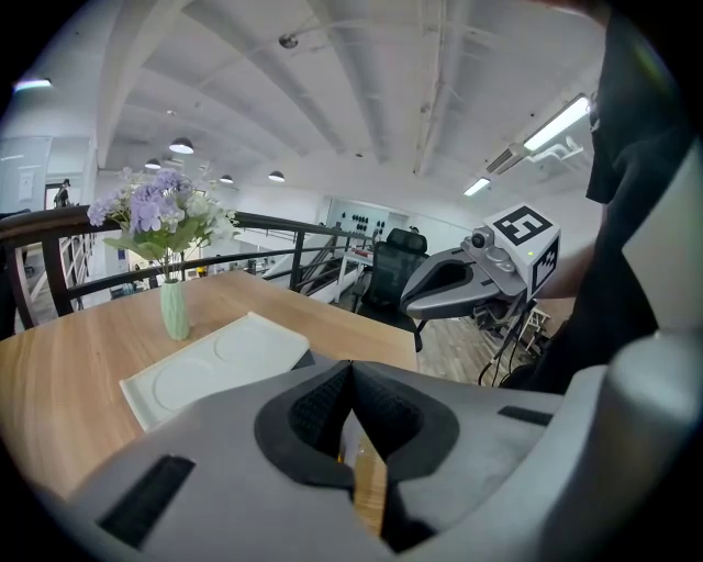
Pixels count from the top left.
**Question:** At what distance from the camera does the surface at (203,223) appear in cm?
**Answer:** 22 cm

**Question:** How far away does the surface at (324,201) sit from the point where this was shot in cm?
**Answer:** 518 cm

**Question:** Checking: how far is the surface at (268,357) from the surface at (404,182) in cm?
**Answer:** 550 cm

